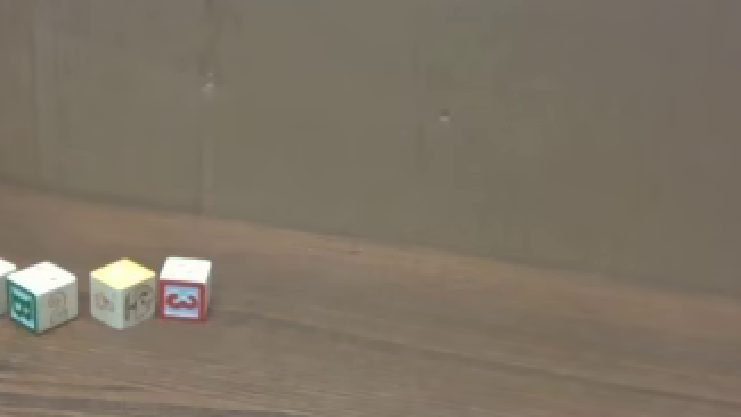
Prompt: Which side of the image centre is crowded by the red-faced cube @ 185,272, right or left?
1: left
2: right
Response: 1

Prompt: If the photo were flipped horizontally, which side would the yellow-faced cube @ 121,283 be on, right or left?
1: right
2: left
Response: 1

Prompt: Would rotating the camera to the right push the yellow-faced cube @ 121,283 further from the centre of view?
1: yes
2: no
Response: 1

